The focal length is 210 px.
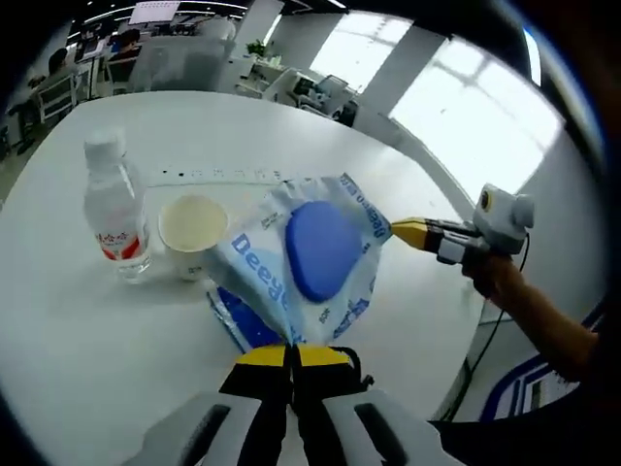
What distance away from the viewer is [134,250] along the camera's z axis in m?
0.14

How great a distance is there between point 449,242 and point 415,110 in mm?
2584

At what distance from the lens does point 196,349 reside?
183 mm

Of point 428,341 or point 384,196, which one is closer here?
point 428,341

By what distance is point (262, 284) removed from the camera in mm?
110

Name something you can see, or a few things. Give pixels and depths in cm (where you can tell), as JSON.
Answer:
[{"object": "paper cup", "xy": [192, 228], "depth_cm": 18.7}, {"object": "white table", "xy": [87, 340]}, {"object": "clear water bottle", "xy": [116, 209]}]

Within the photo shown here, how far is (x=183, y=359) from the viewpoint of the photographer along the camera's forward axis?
0.561 feet

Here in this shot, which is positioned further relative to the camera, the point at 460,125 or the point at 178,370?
the point at 460,125

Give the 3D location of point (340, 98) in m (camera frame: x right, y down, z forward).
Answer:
(0.432, -1.709, 1.927)

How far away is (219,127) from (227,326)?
17.52 inches

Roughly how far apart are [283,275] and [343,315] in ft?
0.22

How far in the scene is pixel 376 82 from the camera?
80.07 inches

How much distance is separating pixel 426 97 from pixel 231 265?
8.964ft

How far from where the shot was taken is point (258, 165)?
1.249 ft

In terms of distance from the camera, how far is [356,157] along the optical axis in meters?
0.58

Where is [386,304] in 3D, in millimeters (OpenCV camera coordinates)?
(141, 98, 318)

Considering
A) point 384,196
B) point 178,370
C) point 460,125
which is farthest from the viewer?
point 460,125

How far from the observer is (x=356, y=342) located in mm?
261
